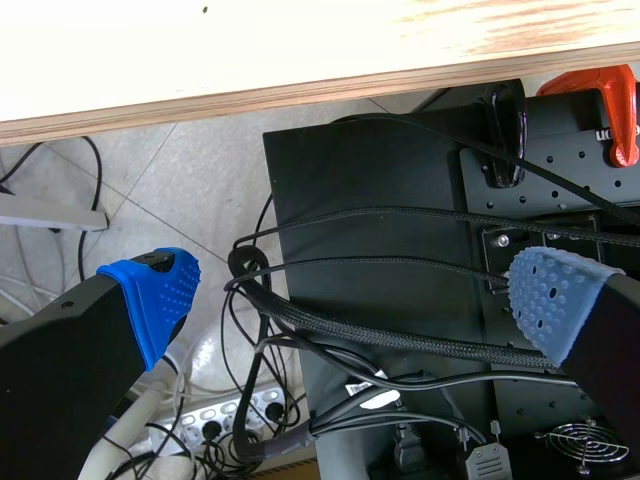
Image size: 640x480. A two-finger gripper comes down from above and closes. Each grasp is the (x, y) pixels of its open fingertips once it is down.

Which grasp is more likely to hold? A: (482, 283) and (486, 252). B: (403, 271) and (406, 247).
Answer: B

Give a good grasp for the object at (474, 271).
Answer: [[402, 274], [406, 243]]

